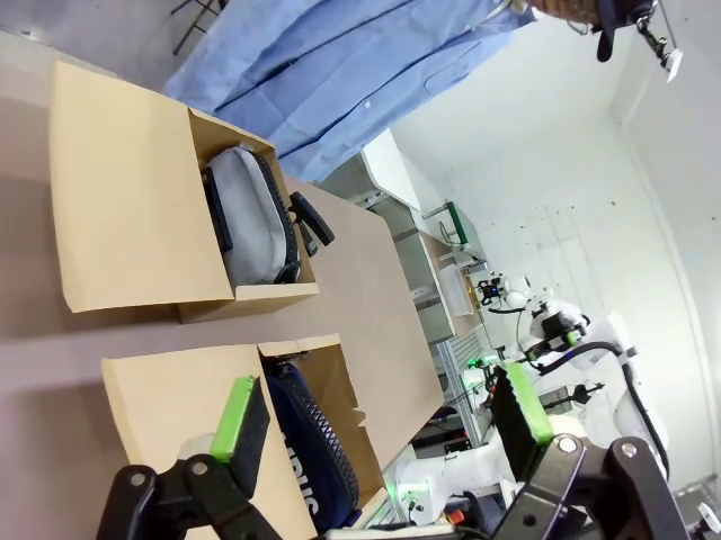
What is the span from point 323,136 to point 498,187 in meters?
3.013

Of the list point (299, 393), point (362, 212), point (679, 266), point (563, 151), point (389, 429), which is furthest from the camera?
point (563, 151)

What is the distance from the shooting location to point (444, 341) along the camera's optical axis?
2.180 metres

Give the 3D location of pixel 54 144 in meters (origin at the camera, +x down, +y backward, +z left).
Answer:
(-0.103, -0.245, 0.240)

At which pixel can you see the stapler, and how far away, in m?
(312,217), 0.744 m

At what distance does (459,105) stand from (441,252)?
3.910 feet

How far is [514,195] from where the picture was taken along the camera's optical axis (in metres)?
3.371

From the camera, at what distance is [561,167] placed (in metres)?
3.219

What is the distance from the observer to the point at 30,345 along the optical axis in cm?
26.0

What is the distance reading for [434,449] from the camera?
6.980ft

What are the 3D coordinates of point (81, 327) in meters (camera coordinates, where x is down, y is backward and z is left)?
(0.048, -0.315, 0.258)

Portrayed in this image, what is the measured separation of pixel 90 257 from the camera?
0.256 metres

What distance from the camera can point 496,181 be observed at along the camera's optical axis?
3.446 meters

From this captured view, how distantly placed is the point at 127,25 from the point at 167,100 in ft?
5.298

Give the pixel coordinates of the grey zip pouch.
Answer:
(249, 215)

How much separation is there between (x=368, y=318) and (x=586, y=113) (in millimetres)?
3305

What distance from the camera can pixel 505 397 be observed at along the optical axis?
0.125m

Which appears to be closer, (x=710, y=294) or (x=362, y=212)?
(x=362, y=212)

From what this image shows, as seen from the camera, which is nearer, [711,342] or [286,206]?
[286,206]
